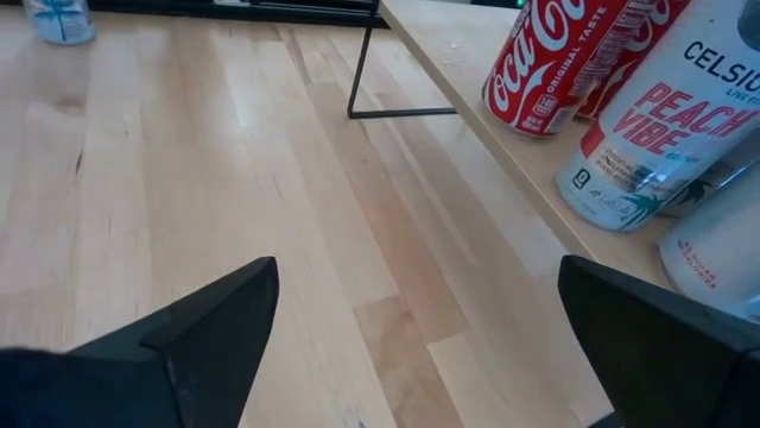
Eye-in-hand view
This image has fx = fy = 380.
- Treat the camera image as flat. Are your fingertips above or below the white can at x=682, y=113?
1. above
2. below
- 2
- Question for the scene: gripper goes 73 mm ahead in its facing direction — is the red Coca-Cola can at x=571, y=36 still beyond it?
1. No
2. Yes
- 2
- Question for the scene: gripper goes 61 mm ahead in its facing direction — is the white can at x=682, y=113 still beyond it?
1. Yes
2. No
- 1
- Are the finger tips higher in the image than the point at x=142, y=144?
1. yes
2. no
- 2
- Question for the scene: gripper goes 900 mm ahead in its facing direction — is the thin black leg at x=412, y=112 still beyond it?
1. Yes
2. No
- 2
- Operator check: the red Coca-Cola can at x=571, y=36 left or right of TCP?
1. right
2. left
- 1
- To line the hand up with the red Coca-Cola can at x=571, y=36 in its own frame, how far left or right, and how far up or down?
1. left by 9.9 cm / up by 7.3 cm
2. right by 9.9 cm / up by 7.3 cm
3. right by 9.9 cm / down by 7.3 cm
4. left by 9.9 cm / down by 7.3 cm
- 2
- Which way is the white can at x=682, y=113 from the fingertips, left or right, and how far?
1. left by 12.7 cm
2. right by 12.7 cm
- 2
